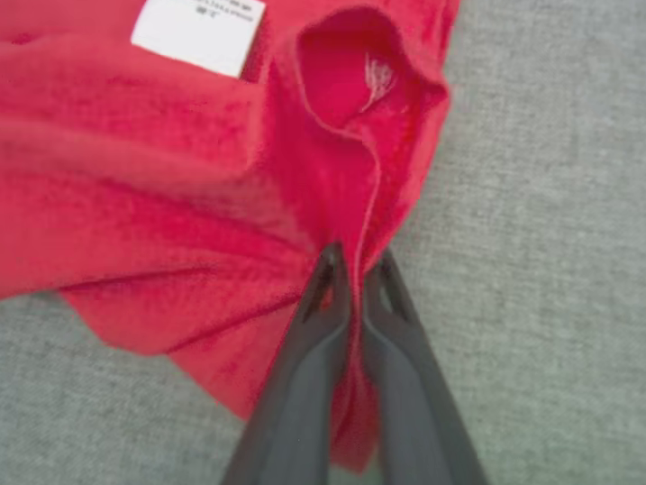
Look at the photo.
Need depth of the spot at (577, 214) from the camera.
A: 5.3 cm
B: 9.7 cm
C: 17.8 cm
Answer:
B: 9.7 cm
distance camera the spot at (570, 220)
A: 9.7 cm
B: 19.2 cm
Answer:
A: 9.7 cm
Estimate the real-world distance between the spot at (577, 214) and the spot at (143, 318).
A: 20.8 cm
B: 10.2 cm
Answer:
B: 10.2 cm
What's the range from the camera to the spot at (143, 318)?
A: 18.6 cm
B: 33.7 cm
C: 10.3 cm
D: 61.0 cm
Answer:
C: 10.3 cm
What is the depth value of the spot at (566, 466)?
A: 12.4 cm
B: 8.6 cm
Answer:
B: 8.6 cm
